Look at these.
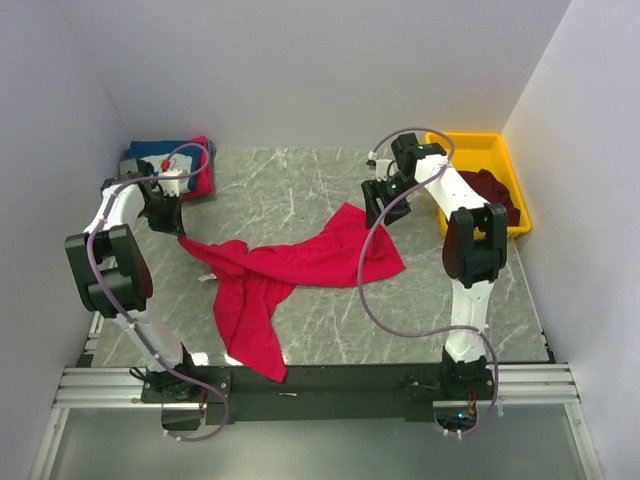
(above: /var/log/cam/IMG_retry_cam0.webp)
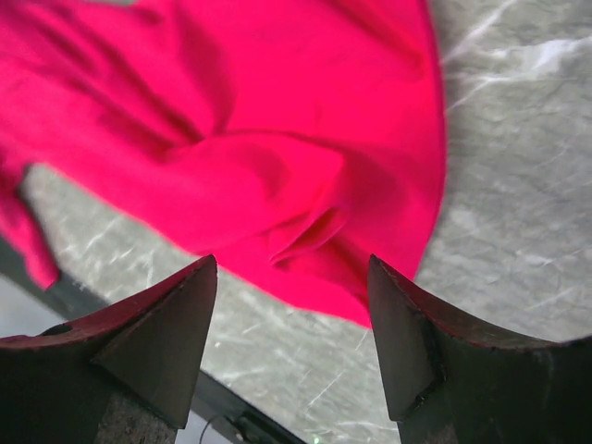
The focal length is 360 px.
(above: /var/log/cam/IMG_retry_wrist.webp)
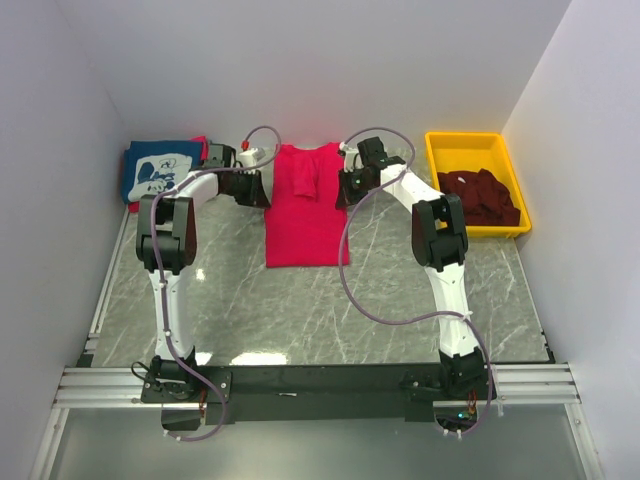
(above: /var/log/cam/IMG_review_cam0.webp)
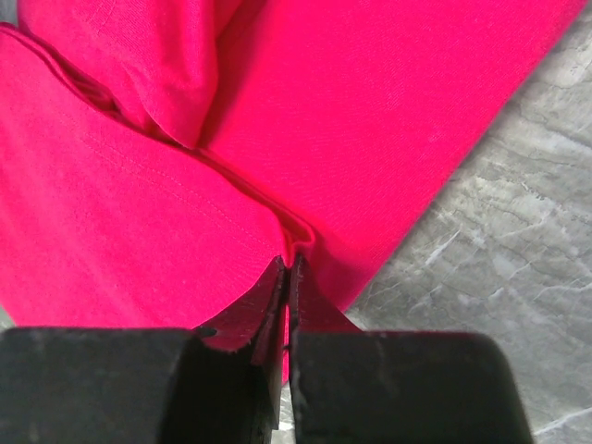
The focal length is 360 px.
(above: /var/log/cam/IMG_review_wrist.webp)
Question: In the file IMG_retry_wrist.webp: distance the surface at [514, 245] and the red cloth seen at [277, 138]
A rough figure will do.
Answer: roughly 6 inches

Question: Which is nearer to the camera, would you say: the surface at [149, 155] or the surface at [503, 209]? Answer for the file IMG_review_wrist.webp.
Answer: the surface at [503, 209]

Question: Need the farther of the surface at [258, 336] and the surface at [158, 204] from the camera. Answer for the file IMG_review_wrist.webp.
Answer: the surface at [158, 204]

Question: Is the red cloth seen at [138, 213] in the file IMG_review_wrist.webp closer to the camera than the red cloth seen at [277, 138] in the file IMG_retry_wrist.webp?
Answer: yes

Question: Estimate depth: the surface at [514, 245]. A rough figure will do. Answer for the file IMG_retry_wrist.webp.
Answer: roughly 8 inches

